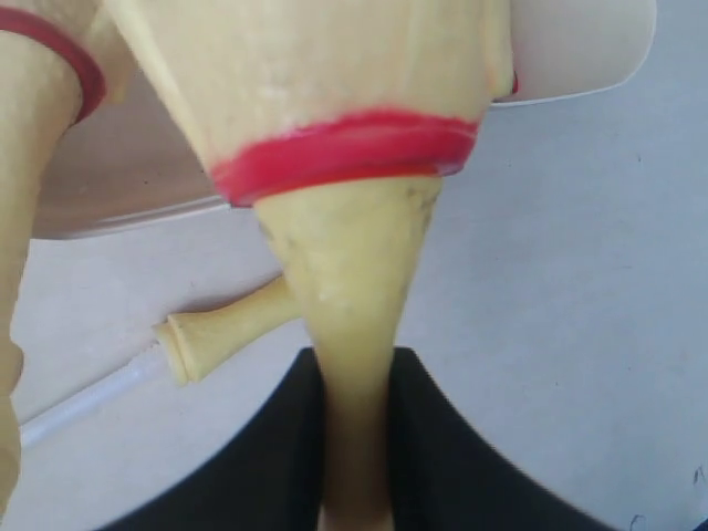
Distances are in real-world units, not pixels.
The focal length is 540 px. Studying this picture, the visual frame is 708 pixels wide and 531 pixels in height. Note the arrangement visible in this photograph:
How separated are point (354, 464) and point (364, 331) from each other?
2.7 cm

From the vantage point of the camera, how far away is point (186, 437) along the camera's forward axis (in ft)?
1.071

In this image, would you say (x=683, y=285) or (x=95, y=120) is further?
(x=683, y=285)

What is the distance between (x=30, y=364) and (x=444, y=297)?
27.1cm

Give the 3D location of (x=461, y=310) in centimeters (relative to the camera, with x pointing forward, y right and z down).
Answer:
(42.2, 8.5, 5.4)

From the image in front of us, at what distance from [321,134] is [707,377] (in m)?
0.627

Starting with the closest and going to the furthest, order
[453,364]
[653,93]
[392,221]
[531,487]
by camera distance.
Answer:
[531,487], [392,221], [453,364], [653,93]

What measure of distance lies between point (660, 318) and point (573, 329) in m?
0.117

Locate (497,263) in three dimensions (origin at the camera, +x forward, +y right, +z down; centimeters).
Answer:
(43.7, 11.6, 1.9)

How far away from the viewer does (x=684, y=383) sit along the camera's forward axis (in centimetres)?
55.3

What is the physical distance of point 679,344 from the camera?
1.793 ft

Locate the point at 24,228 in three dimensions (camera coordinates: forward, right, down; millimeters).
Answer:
(143, -85, -3)

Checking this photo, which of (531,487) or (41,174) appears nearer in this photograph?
(531,487)

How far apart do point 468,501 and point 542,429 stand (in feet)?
1.461

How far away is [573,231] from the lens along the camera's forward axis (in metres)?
0.472

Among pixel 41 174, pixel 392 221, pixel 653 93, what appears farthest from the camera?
pixel 653 93

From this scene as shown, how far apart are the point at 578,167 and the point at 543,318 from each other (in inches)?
5.23

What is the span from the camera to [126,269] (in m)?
0.312

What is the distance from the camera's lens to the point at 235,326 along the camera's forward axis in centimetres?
31.2

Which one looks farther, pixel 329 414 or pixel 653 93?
pixel 653 93

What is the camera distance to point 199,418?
331 mm

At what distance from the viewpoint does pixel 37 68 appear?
154 millimetres

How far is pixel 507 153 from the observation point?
17.30 inches
